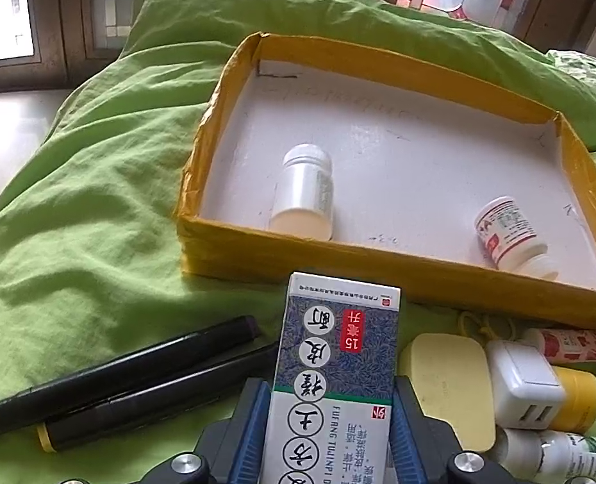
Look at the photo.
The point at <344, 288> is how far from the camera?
About 11.6 centimeters
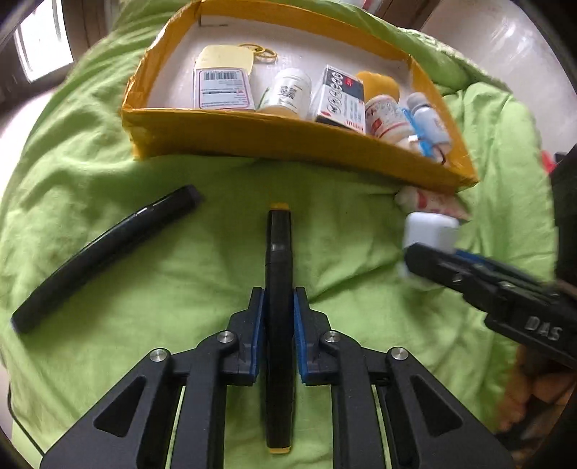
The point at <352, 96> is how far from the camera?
About 11.9 centimeters
